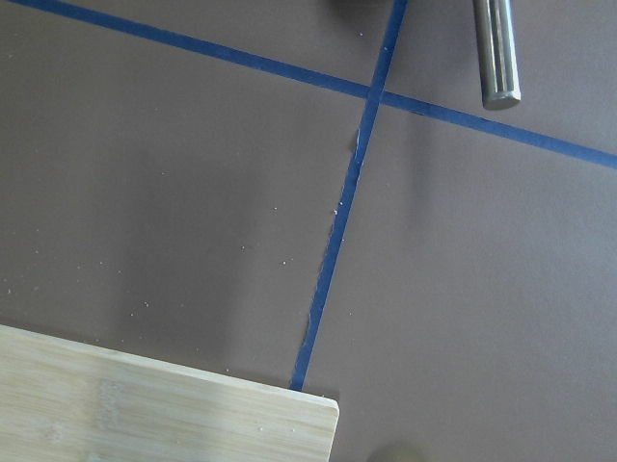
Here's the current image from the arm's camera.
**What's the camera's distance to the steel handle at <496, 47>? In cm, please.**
23.4

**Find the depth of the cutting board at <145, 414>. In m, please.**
0.334

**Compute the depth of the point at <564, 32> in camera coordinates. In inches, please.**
13.6

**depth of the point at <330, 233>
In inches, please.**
13.6

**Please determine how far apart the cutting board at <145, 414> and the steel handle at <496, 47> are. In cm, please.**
33.8

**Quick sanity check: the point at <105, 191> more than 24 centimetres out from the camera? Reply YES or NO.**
YES.

